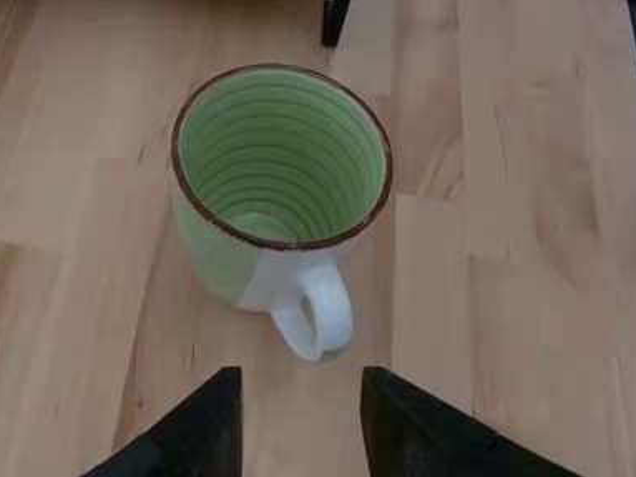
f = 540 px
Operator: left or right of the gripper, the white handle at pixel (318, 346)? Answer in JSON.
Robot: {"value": "right"}
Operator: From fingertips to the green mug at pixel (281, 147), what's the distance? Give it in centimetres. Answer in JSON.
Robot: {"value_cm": 16.8}
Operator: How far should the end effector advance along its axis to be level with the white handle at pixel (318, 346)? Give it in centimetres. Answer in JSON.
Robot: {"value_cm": 10.2}
